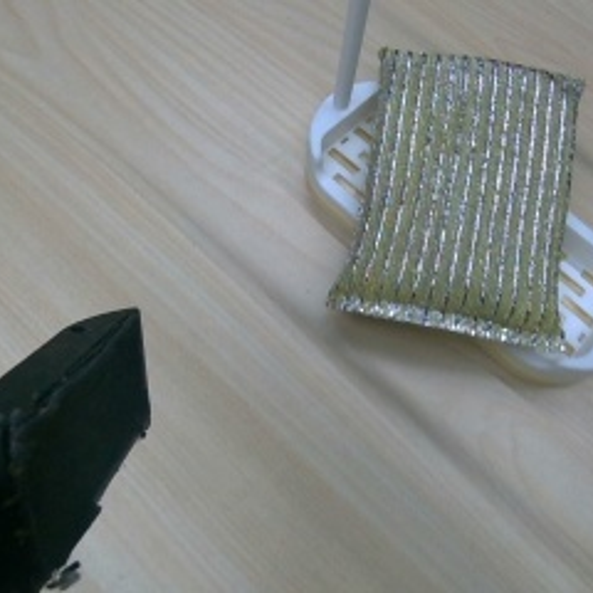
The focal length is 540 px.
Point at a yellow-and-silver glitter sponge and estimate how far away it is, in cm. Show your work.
Pixel: (450, 268)
Edges: (368, 175), (567, 214)
Apparent size = sqrt((567 - 368)^2 + (214 - 175)^2) = 203 px
Real size: about 8.5 cm
Depth = focal length * real size / apparent size = 540 * 8.5 / 203 = 22.6 cm
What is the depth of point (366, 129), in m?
0.259
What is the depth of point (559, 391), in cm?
23.4
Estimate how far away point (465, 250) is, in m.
0.218
